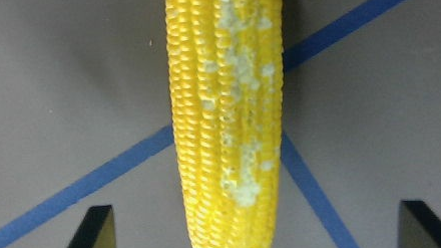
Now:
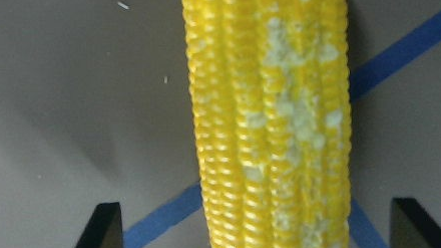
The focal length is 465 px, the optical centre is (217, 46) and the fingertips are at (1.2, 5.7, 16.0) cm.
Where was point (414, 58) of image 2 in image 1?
[342, 38]
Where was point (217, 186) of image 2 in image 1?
[183, 115]
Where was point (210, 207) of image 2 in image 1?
[178, 132]
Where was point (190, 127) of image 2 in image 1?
[167, 77]
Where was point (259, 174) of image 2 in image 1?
[212, 105]
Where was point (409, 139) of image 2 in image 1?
[337, 100]
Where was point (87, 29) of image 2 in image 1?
[92, 0]
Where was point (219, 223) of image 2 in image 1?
[184, 143]
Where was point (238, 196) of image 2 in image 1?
[197, 122]
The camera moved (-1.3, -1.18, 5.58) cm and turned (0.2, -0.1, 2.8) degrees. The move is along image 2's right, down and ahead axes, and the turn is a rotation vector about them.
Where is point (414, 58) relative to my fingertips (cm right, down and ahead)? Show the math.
Match in image 1: (342, 38)
Lens distortion: small
With the camera's turn undone = (342, 38) rotated by (-0.2, 0.1, -2.8) degrees = (342, 34)
Disparity in x = 342 - 414 = -72 px
Pixels from centre = 342 - 217 = 125 px
Depth = (focal length * move right - pixels from centre * move ahead) / disparity = (465 * (-1.3) - 125 * 5.58) / (-72) = (-604.5 - 697.5) / (-72) = -1302 / (-72) = 18.1 cm
Right of the camera = (x - centre x) * depth / focal length = (414 - 217) * 18.1 / 465 = 7.7 cm
Down from the camera = (y - centre y) * depth / focal length = (58 - 46) * 18.1 / 465 = 0.5 cm
From the fingertips = (right, down, depth) - fingertips = (7.7, 0.5, 18.1) - (1.2, 5.7, 16.0) = (6.5, -5.2, 2.1) cm
Between the fingers? no
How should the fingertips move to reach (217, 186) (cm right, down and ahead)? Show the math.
Match in image 1: (183, 115)
Lens distortion: small
With the camera's turn undone = (183, 115) rotated by (-0.2, 0.1, -2.8) degrees = (187, 118)
Disparity in y = 118 - 186 = -68 px
Pixels from centre = 118 - 46 = 72 px
Depth = (focal length * move down - pixels from centre * move ahead) / disparity = (465 * (-1.18) - 72 * 5.58) / (-68) = (-548.7 - 401.76) / (-68) = -950.46 / (-68) = 14.0 cm
Right of the camera = (x - centre x) * depth / focal length = (217 - 217) * 14.0 / 465 = 0.0 cm
Down from the camera = (y - centre y) * depth / focal length = (186 - 46) * 14.0 / 465 = 4.2 cm
From the fingertips = (right, down, depth) - fingertips = (0.0, 4.2, 14.0) - (1.2, 5.7, 16.0) = (-1.2, -1.5, -2.0) cm
Between the fingers? maybe
